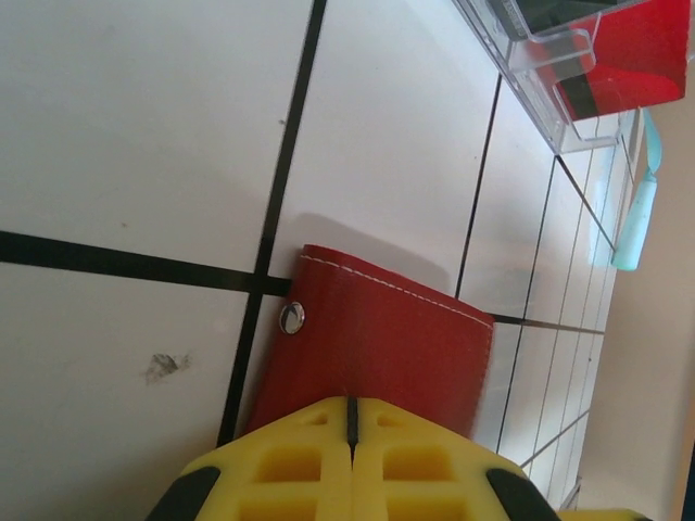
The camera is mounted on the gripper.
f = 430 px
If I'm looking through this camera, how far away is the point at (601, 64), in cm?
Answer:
approximately 18.3 cm
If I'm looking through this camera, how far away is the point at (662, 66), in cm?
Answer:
approximately 18.3 cm
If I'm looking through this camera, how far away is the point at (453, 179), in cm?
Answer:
approximately 14.9 cm
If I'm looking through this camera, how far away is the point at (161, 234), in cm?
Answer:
approximately 7.0 cm
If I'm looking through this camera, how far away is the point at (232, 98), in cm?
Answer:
approximately 7.7 cm
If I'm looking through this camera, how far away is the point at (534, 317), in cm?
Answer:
approximately 26.3 cm
